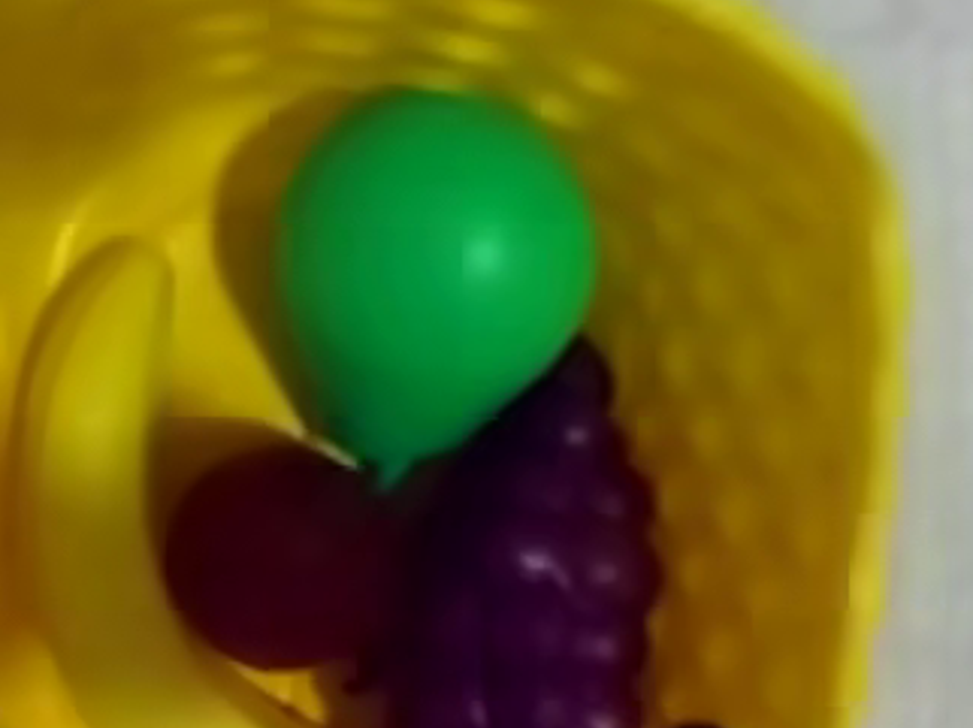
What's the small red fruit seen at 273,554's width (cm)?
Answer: approximately 5.1 centimeters
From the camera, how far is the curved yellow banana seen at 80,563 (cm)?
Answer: approximately 25.1 centimeters
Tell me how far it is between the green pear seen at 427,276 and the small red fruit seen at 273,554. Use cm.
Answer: approximately 6.7 centimeters
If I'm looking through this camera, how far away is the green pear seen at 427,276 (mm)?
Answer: approximately 218 millimeters
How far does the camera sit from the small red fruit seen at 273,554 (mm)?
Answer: approximately 242 millimeters
